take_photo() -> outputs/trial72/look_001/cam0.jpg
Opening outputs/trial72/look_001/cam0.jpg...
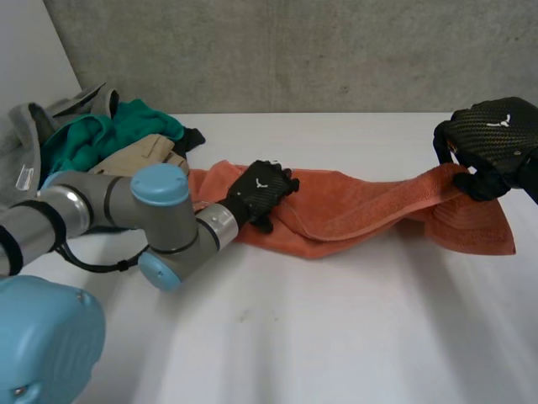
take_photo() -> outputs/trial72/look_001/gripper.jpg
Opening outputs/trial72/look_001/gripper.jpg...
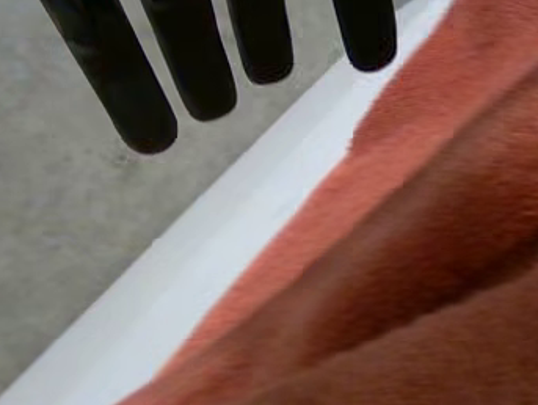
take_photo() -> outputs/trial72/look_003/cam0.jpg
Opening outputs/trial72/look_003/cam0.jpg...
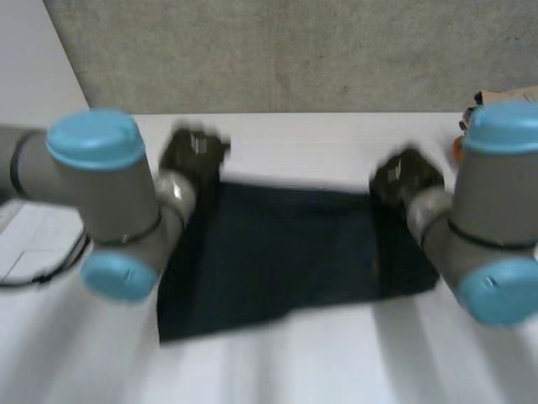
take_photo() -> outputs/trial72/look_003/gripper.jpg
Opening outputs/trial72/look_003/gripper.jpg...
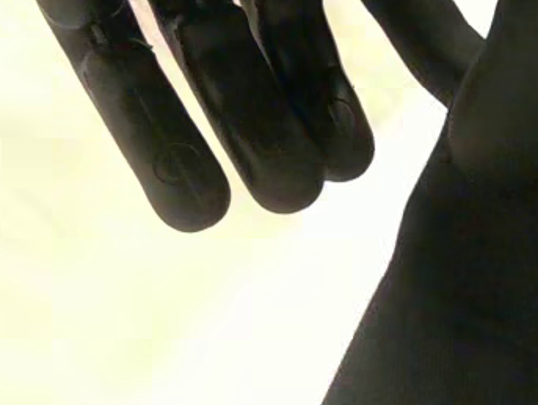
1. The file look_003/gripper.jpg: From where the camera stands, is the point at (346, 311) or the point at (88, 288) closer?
the point at (346, 311)
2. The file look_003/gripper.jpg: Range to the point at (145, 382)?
62.4 centimeters
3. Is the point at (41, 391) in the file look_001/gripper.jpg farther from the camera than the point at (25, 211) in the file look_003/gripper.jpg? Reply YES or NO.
NO
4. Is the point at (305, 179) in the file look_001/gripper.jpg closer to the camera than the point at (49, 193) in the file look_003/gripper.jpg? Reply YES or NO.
YES
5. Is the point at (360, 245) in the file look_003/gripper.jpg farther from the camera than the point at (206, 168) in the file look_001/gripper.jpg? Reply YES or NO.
NO
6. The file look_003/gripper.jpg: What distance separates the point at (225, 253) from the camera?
63.5 centimeters
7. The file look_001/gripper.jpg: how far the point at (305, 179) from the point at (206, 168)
28.2 centimeters
